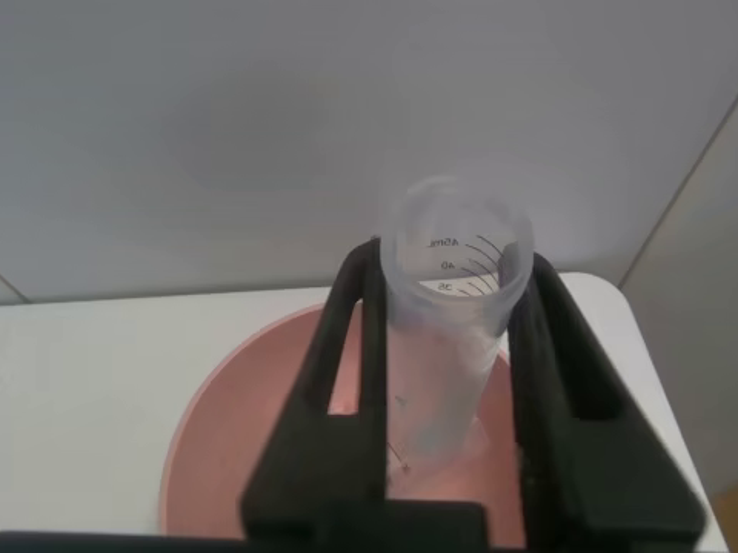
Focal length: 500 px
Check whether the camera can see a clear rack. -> No
Is distance camera to the surface at (706, 49) smaller than 15 in? -> Yes
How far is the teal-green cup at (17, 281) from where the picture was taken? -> I can't tell, because I don't see any teal-green cup.
The surface at (260, 171): more than 24 in from the lens or not? -> No
Find the depth of the pink bowl at (248, 415). -> Approx. 9.0 in
